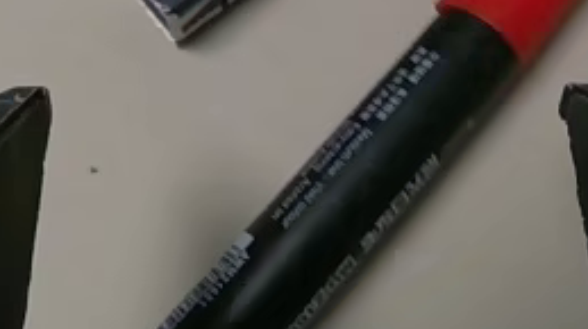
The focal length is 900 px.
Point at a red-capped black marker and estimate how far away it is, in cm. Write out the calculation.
Location: (312, 239)
Opposite edges: (321, 151), (400, 219)
Size in pixels = √((400 - 321)² + (219 - 151)²) = 104 px
Actual size ≈ 1.8 cm
Distance = focal length × actual size / size in pixels = 900 × 1.8 / 104 = 15.6 cm
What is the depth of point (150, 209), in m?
0.164
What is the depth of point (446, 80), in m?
0.156
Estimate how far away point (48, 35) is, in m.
0.179
